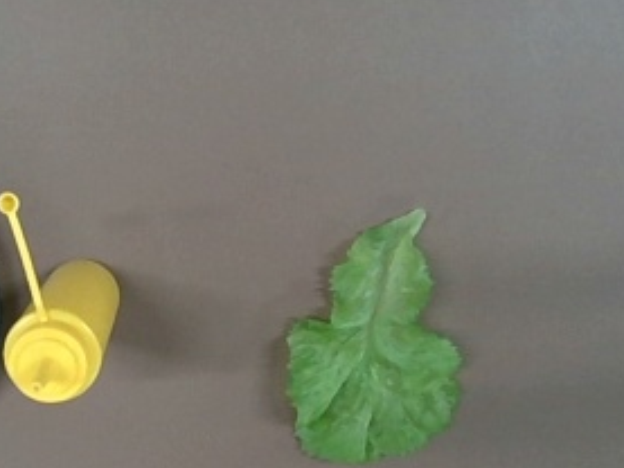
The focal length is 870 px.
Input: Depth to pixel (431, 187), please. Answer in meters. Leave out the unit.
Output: 0.567
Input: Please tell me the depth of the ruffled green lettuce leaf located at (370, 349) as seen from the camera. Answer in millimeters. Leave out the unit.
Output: 560
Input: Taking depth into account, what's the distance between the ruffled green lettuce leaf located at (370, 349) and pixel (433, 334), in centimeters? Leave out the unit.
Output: 4.5
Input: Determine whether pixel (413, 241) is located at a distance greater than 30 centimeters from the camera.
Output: yes
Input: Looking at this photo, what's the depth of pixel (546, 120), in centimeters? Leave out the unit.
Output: 57.1
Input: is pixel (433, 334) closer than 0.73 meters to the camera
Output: yes
